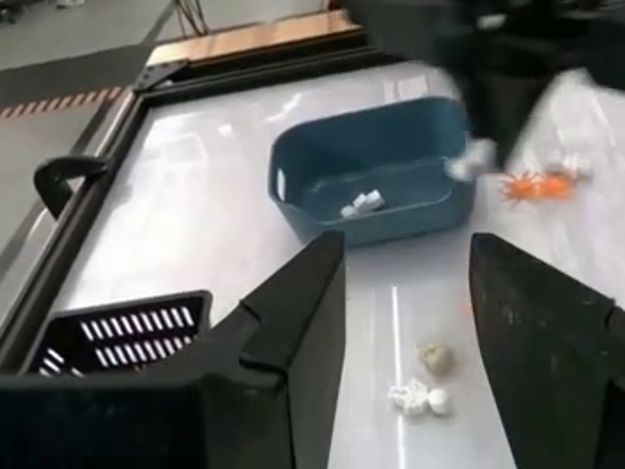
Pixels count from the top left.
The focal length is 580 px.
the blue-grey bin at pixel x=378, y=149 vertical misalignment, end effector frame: 0.104 meters down.
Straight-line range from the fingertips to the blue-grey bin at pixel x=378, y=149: 0.376 meters.
